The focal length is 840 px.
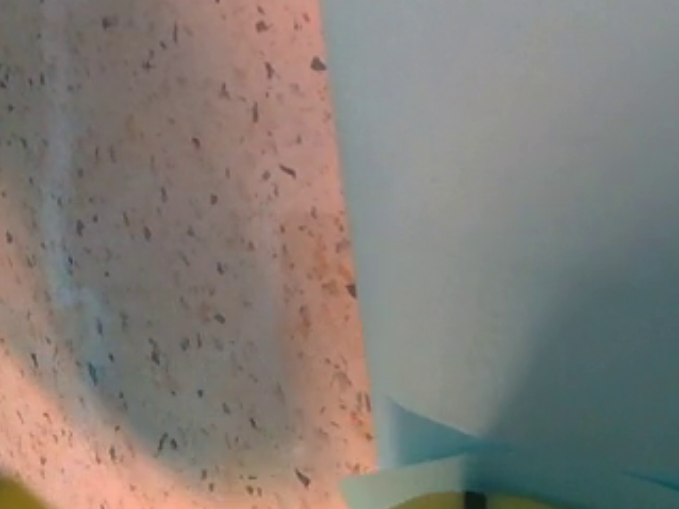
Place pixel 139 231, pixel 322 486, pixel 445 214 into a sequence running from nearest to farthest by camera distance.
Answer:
pixel 445 214
pixel 322 486
pixel 139 231

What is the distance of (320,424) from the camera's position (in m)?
0.12

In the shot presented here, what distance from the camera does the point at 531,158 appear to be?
7.9cm

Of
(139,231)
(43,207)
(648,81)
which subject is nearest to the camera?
(648,81)

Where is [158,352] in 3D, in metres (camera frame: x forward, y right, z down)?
(0.147, -0.030, 0.016)

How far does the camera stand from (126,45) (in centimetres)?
13.5

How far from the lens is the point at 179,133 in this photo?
5.04 inches

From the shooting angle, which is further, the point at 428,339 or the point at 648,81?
the point at 428,339

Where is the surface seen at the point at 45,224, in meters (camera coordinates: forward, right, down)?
(0.171, -0.056, -0.006)

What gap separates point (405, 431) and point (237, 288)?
36 millimetres

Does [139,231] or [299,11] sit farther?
[139,231]

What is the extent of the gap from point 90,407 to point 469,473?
0.10 metres

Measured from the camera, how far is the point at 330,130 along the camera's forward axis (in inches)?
4.02

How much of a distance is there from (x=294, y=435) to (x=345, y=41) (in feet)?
0.18

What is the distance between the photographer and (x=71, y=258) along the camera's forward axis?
6.54 inches

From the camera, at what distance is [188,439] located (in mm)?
145

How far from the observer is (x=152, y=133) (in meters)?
0.13

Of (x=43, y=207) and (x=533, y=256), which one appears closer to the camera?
(x=533, y=256)

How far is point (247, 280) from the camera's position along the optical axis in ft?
0.40

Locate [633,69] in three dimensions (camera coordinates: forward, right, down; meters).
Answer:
(0.069, 0.025, -0.016)

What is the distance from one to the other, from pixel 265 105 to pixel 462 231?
0.04 meters

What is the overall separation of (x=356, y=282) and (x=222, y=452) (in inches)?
1.90

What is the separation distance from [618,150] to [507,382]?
29mm
